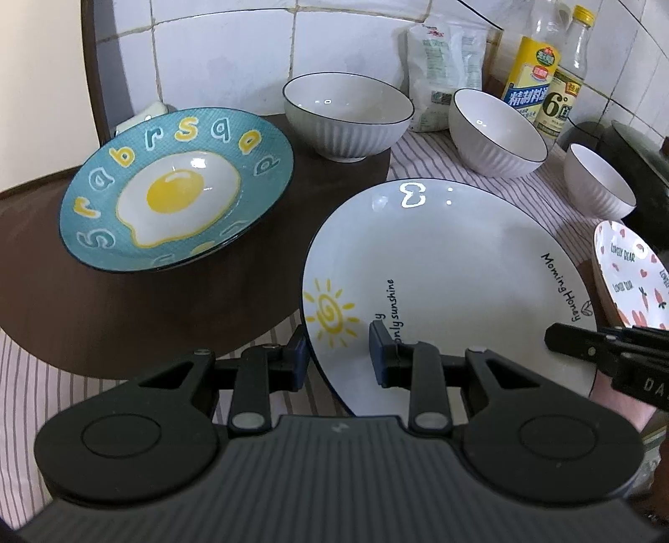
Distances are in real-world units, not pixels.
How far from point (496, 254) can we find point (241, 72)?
31.4cm

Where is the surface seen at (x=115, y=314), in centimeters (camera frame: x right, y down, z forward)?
(-14.2, 3.7, 16.0)

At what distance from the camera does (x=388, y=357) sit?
101 mm

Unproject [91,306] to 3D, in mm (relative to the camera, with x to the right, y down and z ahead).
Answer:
(-166, 33, 159)

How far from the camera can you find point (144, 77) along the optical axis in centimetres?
25.3

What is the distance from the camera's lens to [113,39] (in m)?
0.201

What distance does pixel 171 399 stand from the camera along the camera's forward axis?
2.43 inches

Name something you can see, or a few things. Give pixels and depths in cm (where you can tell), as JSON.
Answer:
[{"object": "dark pot", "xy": [636, 150]}, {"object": "teal plate", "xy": [176, 188], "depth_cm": 23.0}, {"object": "white plate", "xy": [452, 259], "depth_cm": 20.8}, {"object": "brown board", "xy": [63, 293]}]

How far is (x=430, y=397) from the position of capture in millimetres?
67

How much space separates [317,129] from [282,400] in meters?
0.198

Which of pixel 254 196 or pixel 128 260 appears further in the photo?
pixel 254 196

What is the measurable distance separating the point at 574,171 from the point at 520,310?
23.4 centimetres

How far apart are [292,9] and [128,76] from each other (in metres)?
0.195

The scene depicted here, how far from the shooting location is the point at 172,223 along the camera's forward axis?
20.6cm

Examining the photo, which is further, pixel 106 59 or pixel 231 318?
pixel 106 59

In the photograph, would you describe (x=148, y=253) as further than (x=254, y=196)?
No

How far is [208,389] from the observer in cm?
8.0

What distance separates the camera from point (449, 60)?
0.288m
